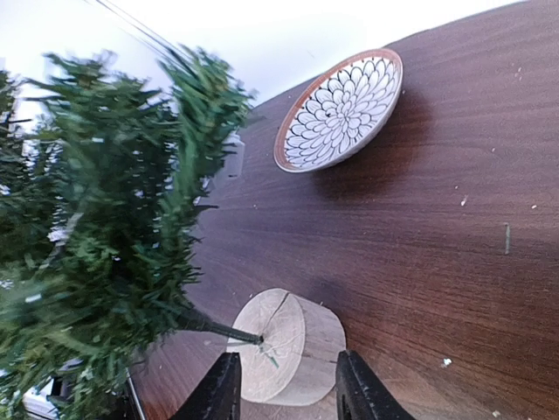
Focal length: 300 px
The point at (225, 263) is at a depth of 42.7cm.
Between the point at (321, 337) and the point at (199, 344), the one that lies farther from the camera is the point at (199, 344).
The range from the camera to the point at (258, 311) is 23.7cm.
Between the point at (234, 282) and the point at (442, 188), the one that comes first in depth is the point at (442, 188).
